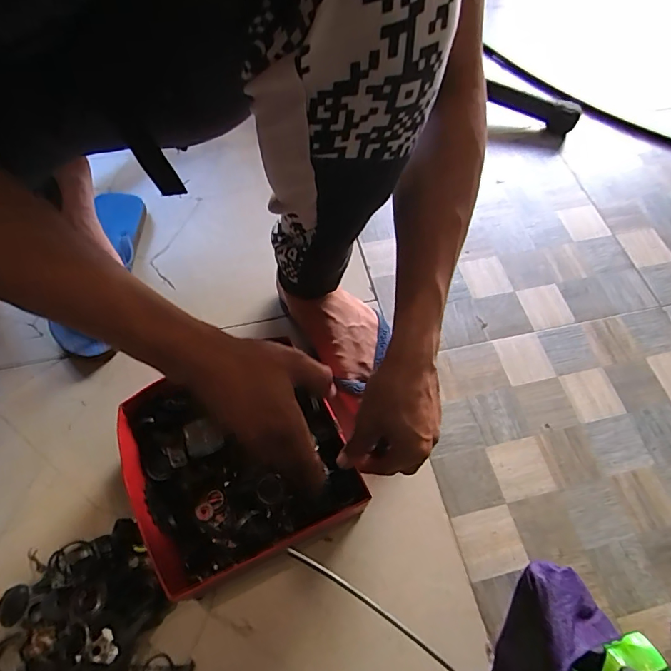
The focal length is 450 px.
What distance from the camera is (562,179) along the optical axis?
76.6cm

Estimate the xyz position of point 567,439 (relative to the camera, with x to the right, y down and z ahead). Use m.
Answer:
(0.284, 0.127, 0.548)

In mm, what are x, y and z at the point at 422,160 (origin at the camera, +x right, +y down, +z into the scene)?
(72, -144, 370)

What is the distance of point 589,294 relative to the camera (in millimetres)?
653

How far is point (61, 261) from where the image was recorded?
0.31 metres

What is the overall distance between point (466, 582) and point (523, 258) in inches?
17.95

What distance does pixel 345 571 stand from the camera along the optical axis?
48.4 centimetres

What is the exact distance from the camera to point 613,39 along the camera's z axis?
1287mm

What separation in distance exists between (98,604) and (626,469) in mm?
586

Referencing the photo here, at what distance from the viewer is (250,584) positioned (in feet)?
1.54

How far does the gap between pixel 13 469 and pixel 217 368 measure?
34.9 centimetres

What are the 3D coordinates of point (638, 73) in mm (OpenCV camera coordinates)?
(798, -689, 1181)

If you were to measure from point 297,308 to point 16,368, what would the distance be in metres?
0.37

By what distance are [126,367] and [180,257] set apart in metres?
0.19

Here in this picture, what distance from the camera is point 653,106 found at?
3.498 ft

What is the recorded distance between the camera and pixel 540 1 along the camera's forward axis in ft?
4.87

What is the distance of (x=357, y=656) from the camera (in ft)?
1.47

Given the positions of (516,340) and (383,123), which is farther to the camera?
(516,340)

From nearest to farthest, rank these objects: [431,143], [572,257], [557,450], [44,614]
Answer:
[431,143], [44,614], [557,450], [572,257]

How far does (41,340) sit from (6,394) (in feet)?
0.26

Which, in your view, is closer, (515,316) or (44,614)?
(44,614)

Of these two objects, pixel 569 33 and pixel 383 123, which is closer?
pixel 383 123

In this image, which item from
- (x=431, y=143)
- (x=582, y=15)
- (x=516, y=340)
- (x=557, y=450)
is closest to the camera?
(x=431, y=143)
